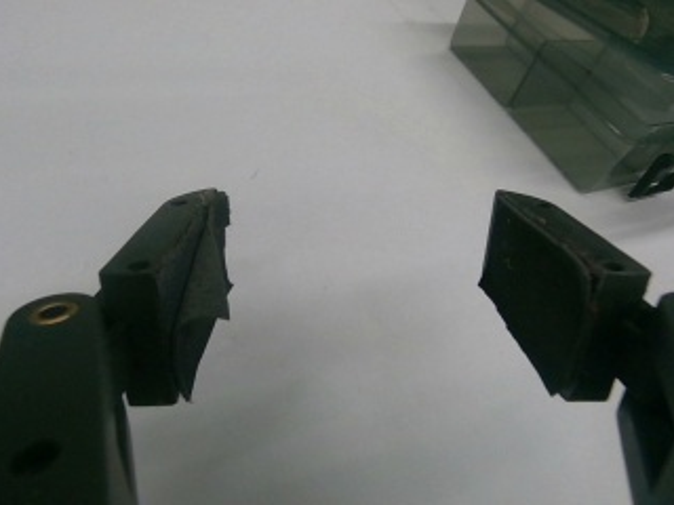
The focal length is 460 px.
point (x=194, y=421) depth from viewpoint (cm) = 11.9
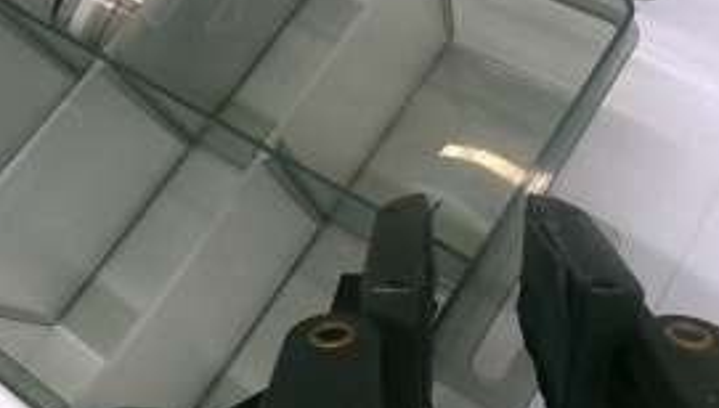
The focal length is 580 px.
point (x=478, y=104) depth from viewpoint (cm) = 15.7
